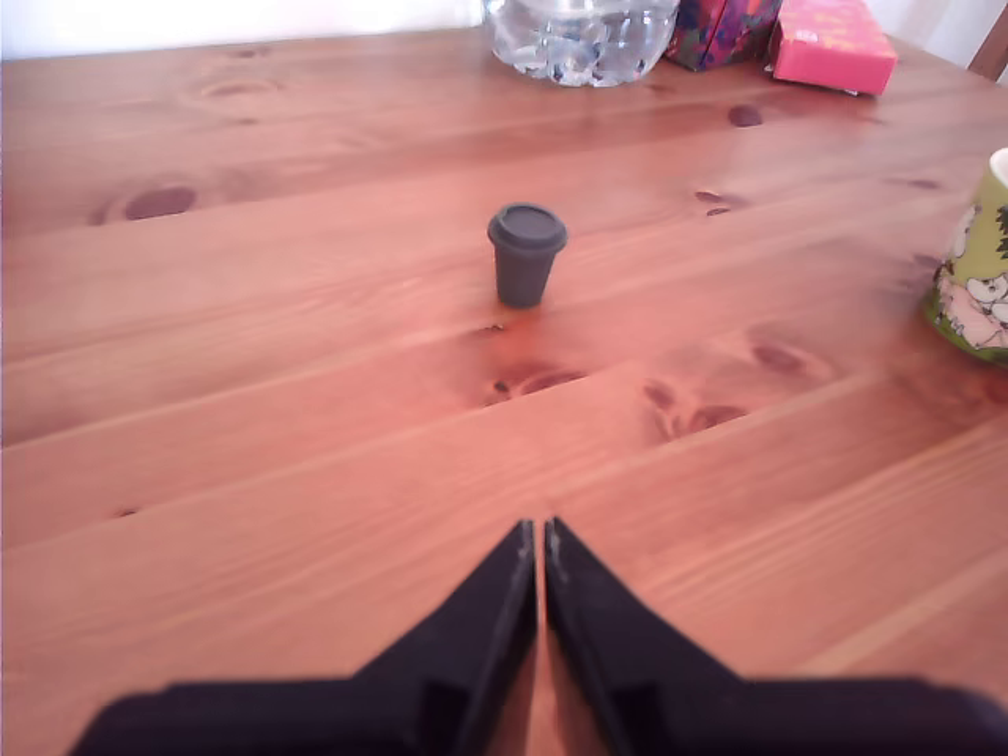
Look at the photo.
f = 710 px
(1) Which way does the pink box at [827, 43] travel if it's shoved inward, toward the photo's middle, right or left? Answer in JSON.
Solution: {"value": "left"}
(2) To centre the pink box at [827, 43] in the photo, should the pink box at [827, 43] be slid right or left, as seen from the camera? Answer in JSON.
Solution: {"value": "left"}
